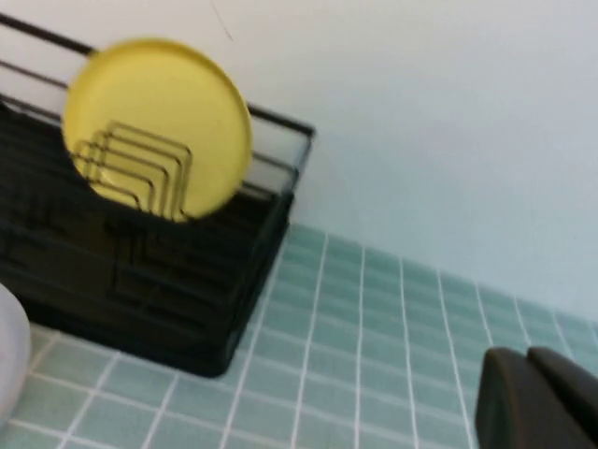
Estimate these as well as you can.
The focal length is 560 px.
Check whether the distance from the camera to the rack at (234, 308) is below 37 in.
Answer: Yep.
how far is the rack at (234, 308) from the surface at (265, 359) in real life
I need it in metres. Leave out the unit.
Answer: 0.057
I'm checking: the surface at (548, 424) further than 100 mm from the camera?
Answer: Nope.
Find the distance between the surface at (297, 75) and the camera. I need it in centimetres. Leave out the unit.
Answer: 57.2
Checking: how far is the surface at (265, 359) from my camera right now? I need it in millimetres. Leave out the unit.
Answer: 448
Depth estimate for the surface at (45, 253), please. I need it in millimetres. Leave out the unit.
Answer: 451
